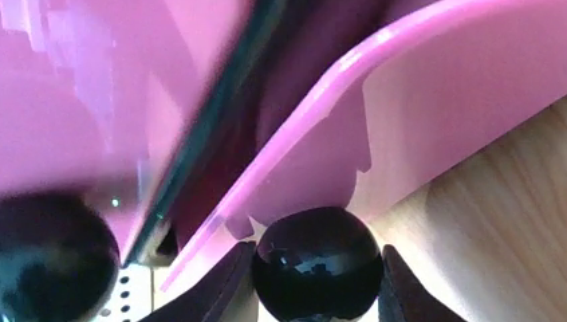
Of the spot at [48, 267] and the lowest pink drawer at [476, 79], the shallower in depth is the lowest pink drawer at [476, 79].
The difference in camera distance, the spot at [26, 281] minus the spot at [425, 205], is -4 centimetres.
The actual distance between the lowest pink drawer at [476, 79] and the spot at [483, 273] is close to 6 centimetres.
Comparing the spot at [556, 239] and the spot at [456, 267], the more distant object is the spot at [456, 267].
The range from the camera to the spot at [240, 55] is 9 centimetres.
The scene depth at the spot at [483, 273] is 13 centimetres.
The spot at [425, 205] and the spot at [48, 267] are 9 centimetres apart.
